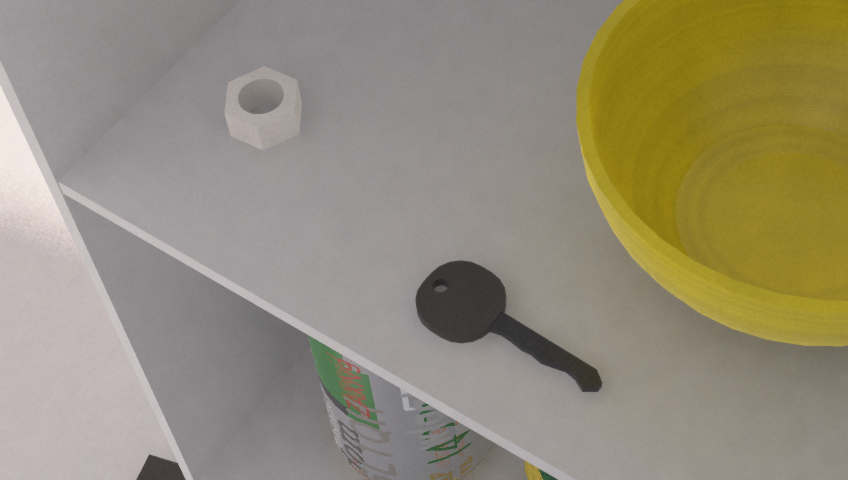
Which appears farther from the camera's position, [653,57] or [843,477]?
[653,57]

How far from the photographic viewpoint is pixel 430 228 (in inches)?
14.74

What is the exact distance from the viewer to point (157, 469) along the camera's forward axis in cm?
74.8

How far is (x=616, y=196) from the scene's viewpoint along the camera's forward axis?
0.317 meters

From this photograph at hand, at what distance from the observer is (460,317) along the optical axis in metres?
0.354

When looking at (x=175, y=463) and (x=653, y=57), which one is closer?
(x=653, y=57)

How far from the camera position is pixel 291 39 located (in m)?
0.417

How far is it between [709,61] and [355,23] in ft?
0.348

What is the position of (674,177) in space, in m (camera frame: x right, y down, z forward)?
(0.065, -0.016, 0.370)

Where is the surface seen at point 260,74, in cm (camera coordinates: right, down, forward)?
(-4.5, -4.6, 39.6)

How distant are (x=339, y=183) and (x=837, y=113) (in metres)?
0.133

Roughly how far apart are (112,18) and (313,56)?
6.0 centimetres

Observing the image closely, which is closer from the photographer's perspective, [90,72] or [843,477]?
[843,477]

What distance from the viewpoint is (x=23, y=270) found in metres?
0.851

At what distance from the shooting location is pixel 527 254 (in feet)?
1.205

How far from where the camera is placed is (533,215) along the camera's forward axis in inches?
14.74
